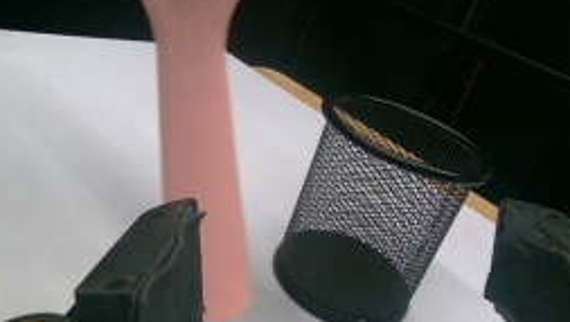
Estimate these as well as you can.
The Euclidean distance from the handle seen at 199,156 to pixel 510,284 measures 103 millimeters.
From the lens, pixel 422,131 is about 270 millimeters away.
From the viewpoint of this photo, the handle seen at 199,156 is 160 millimeters away.
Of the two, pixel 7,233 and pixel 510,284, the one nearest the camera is pixel 510,284.
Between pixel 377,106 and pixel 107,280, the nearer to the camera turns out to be pixel 107,280.
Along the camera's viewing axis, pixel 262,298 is 250 millimeters out.
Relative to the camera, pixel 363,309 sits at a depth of 245 millimeters.
